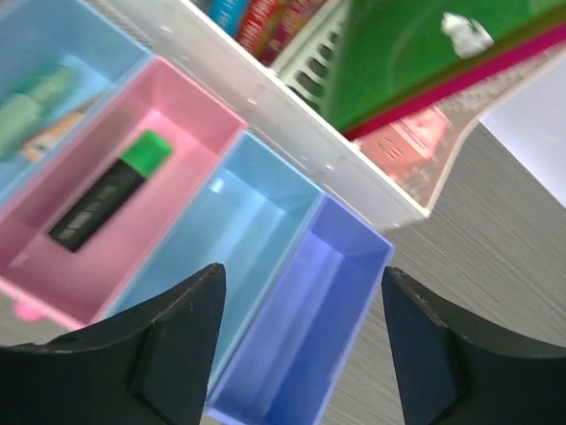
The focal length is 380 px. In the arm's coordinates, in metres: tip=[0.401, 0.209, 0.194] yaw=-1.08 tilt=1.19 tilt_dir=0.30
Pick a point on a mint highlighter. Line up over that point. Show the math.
Mint highlighter: at (148, 153)
Where the gripper would land: (214, 304)
Offset right in the image ≈ -0.062 m
Offset up in the image ≈ 0.108 m
Image right, in the arm's axes = (cos(yaw), sin(yaw)) = (cos(-1.08), sin(-1.08)) = (0.471, -0.882)
Image up, in the arm's axes = (-sin(yaw), cos(yaw)) = (0.882, 0.471)
Move = offset right · image right + offset up · image up = -0.062 · (0.471, -0.882) + 0.108 · (0.882, 0.471) = (0.066, 0.106) m
Goal = tip + move = (0.401, 0.209) + (0.066, 0.106) = (0.467, 0.315) m
Length of the move = √(0.066² + 0.106²) = 0.125 m
Lined up before moving (within 0.02 m)? 0.125 ≥ 0.02, so no
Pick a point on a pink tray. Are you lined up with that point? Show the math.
Pink tray: at (71, 288)
Where the gripper would land: (214, 304)
Offset right in the image ≈ -0.100 m
Offset up in the image ≈ 0.006 m
Image right, in the arm's axes = (cos(yaw), sin(yaw)) = (cos(-1.08), sin(-1.08)) = (0.471, -0.882)
Image up, in the arm's axes = (-sin(yaw), cos(yaw)) = (0.882, 0.471)
Move = offset right · image right + offset up · image up = -0.100 · (0.471, -0.882) + 0.006 · (0.882, 0.471) = (-0.042, 0.091) m
Goal = tip + move = (0.401, 0.209) + (-0.042, 0.091) = (0.359, 0.300) m
Length of the move = √((-0.042)² + 0.091²) = 0.100 m
Lined up (within 0.02 m)? 0.100 ≥ 0.02, so no
